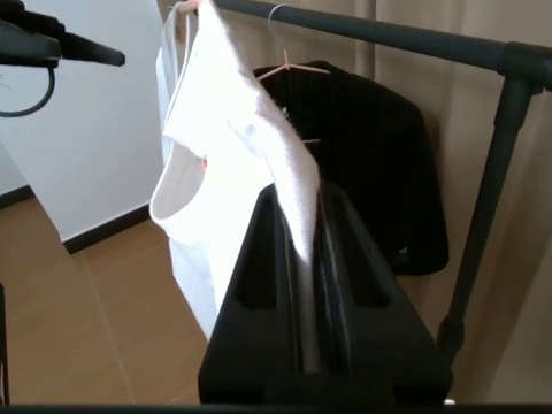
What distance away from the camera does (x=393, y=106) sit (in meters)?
0.599

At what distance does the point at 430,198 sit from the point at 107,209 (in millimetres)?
1903

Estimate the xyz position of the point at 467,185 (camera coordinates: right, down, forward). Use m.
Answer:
(0.325, -0.036, 0.626)

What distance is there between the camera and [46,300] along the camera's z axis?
1.808m

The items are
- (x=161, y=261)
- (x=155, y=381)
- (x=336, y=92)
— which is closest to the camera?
(x=336, y=92)

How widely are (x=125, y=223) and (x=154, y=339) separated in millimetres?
862

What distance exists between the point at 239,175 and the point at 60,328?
1.872 m

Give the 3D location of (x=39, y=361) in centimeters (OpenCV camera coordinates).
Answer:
(-99.7, 65.4, 153.9)

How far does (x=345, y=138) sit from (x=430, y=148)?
14.0cm

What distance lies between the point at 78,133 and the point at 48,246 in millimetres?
748

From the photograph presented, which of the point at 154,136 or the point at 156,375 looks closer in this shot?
the point at 156,375

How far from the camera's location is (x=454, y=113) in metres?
0.565

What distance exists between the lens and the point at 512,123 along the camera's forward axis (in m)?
0.310

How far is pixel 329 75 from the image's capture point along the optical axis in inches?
23.29

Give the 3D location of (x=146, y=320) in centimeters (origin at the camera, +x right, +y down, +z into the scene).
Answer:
(-57.2, 50.4, 163.5)

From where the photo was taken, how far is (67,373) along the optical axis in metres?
1.481

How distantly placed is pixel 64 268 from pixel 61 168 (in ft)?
1.765

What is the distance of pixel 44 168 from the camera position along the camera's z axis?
1830 mm

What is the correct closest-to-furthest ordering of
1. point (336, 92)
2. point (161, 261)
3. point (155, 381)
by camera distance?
point (336, 92)
point (155, 381)
point (161, 261)

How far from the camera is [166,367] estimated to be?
1.447m

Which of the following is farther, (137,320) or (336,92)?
(137,320)

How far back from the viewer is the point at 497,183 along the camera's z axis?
1.137 ft

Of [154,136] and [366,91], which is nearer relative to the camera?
[366,91]
